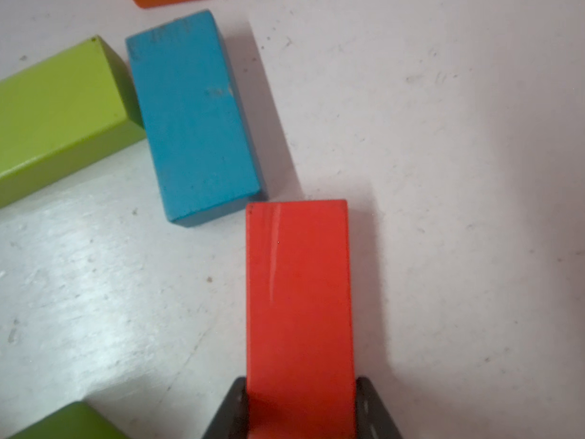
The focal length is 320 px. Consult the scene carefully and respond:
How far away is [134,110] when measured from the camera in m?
0.109

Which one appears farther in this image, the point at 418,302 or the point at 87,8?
the point at 87,8

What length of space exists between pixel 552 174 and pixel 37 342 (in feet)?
0.581

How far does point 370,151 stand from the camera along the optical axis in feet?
0.352

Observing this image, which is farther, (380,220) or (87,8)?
(87,8)

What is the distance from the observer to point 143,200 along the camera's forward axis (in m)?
0.112

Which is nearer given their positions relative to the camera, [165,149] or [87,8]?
[165,149]

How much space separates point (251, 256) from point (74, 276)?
2.56 inches

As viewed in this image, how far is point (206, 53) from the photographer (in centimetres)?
10.1

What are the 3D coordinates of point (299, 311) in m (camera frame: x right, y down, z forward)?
(0.002, 0.023, 0.088)

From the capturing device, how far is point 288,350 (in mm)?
87

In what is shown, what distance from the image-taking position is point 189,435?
0.101 m

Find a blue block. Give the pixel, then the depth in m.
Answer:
(193, 117), 0.098 m

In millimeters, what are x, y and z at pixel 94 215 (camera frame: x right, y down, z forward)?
(-68, -1, 113)

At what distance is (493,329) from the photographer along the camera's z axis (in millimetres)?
97

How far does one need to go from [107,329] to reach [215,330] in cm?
3.5

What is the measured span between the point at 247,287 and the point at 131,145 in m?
0.066

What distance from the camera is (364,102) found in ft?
0.360
